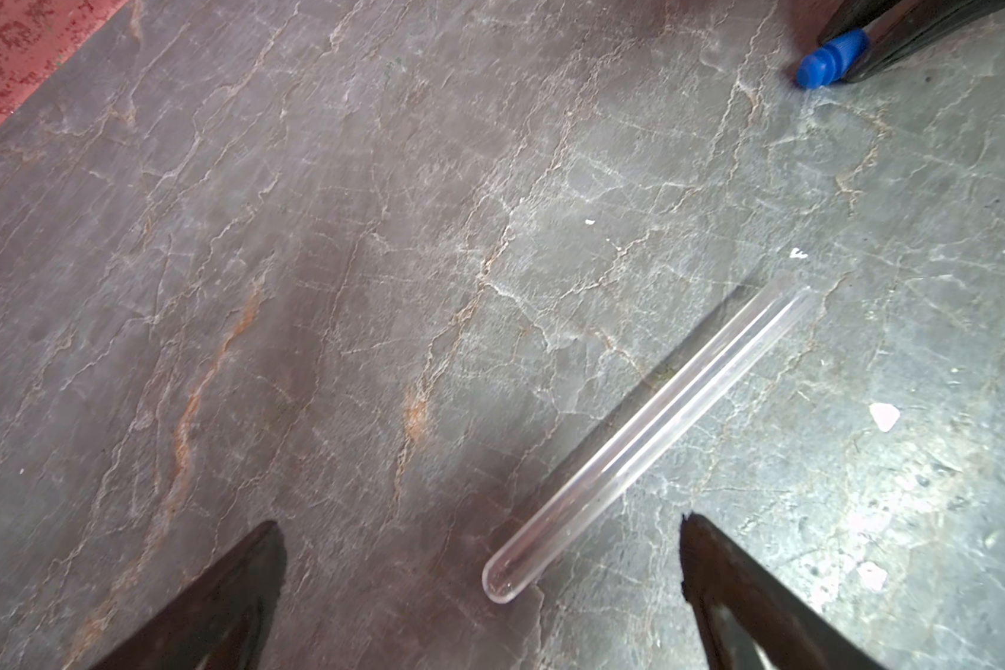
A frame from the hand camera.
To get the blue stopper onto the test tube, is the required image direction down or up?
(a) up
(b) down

(b) down

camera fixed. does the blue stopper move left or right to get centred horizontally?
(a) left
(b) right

(a) left

